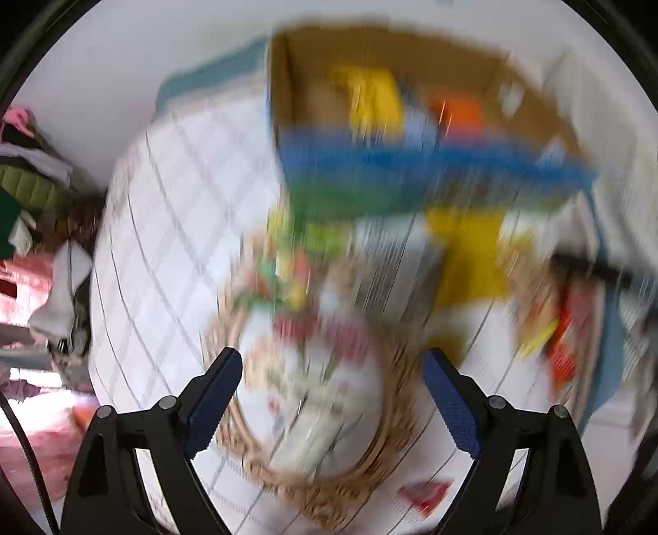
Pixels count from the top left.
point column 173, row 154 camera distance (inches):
9.8
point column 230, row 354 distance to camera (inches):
3.7
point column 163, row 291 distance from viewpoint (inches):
8.4
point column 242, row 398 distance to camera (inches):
7.8
